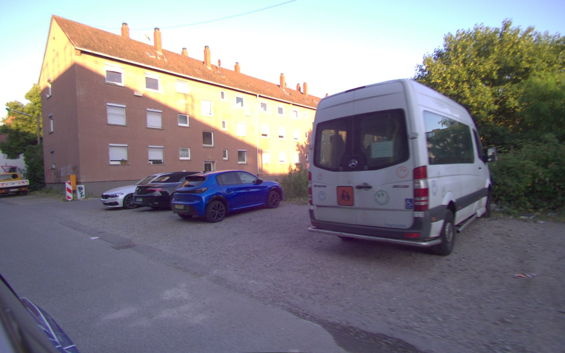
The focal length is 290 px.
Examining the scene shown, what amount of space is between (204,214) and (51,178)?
73.1ft

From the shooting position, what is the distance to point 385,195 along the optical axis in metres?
4.00

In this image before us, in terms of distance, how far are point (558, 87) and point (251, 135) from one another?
2350cm

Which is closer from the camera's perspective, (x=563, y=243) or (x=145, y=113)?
(x=563, y=243)

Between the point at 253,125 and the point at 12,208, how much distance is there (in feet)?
67.2

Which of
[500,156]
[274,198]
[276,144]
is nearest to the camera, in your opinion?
[500,156]

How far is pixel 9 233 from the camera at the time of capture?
8.25 meters

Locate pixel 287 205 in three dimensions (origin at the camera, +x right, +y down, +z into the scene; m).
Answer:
(0.36, 1.11, 11.14)

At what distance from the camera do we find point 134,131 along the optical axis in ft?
71.4

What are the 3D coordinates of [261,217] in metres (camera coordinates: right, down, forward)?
(-0.51, 1.24, 8.88)

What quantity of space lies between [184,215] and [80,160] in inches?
585

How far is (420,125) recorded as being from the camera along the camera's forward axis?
3.84 m

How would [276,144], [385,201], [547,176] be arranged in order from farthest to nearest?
[276,144]
[547,176]
[385,201]

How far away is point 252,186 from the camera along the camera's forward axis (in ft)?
31.2

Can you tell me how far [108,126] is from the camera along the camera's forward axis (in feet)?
66.9

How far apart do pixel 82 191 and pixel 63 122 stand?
5.82 metres

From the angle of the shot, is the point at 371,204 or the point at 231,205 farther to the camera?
the point at 231,205

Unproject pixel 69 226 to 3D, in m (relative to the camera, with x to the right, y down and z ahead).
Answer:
(-6.47, 1.55, 9.12)

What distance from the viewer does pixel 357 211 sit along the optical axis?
4.31 meters

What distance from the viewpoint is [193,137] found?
2551cm

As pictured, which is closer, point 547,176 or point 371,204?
point 371,204

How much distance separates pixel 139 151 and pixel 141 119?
95.1 inches

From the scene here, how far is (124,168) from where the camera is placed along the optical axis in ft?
69.2
